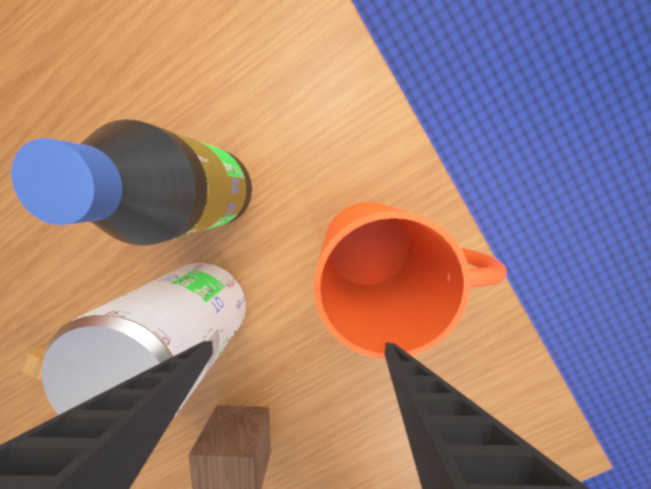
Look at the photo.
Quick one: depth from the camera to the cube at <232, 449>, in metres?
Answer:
about 0.221 m
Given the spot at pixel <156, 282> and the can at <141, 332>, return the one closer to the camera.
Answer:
the can at <141, 332>
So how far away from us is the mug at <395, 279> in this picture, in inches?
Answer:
about 8.7 in
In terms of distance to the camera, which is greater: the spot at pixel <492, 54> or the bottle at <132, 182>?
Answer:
the spot at pixel <492, 54>
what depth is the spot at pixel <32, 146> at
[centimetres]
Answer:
about 9.5 cm
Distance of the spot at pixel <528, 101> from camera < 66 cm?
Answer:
no
